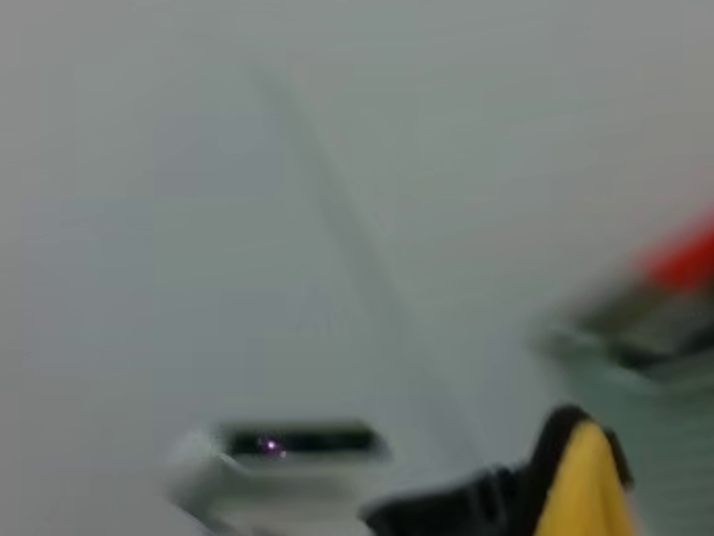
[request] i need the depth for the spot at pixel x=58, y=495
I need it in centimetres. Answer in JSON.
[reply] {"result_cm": 79.7}
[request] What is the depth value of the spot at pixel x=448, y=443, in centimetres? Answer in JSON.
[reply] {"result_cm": 83.7}
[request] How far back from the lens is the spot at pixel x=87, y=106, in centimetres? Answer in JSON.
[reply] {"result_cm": 81.2}
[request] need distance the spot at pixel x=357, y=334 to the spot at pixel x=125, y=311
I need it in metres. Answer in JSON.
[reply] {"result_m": 0.149}
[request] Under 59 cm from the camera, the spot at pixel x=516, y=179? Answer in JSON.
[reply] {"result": false}
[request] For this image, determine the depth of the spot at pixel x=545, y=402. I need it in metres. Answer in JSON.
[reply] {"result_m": 0.849}
